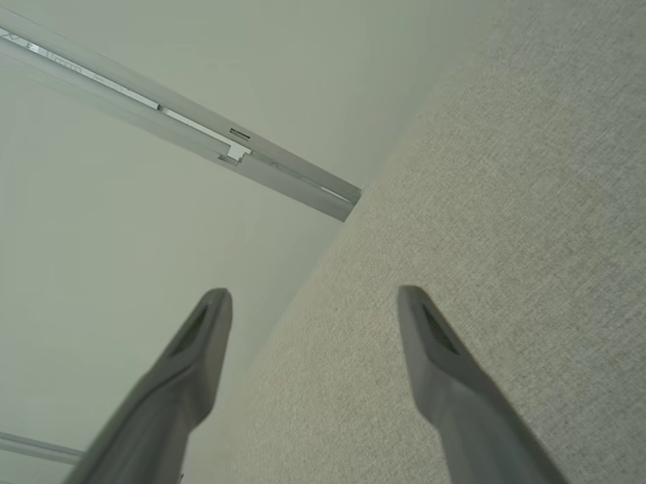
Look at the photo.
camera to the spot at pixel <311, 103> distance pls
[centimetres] 64.7 cm
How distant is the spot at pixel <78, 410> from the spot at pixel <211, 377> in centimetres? 102.1 cm
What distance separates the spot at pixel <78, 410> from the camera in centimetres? 88.8 cm
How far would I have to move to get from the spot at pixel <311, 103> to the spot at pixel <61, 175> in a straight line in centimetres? 41.2 cm
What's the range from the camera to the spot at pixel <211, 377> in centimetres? 8.9 cm
